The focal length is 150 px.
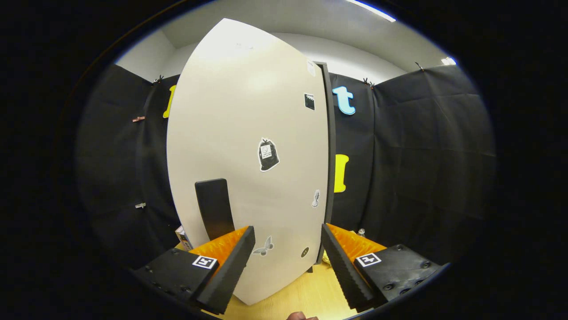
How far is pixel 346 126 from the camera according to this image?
0.922m

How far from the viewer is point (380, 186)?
3.079 feet

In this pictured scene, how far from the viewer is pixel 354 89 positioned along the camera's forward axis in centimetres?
88.6

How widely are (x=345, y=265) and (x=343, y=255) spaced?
0.45 inches

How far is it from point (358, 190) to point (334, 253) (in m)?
1.014

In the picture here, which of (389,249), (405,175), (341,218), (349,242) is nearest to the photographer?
(389,249)

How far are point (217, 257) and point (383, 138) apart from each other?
1169 mm

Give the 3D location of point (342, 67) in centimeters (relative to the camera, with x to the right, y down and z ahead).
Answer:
(45.5, -92.2, 86.6)

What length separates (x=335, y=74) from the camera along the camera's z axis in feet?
2.847

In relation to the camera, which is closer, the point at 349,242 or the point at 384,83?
the point at 349,242

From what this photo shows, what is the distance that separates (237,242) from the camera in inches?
4.14

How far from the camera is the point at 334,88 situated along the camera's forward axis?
0.880 metres

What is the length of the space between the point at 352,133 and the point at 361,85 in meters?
0.508

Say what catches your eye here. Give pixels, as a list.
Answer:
- shoe cabinet door (248, 146)
- wooden floor (306, 293)

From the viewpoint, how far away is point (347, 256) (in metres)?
0.079

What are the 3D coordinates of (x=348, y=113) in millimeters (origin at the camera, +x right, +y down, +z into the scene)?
(430, -424, 898)

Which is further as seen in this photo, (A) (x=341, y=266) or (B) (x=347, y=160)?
(B) (x=347, y=160)

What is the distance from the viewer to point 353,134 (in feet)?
3.052
